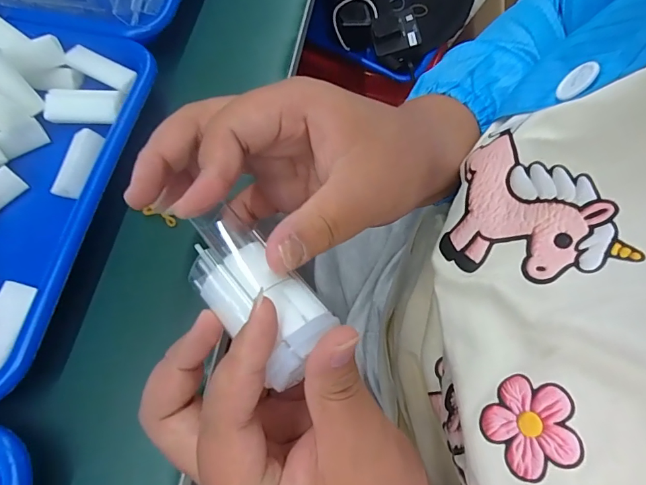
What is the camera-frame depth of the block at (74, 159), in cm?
26.7
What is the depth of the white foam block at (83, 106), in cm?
28.1
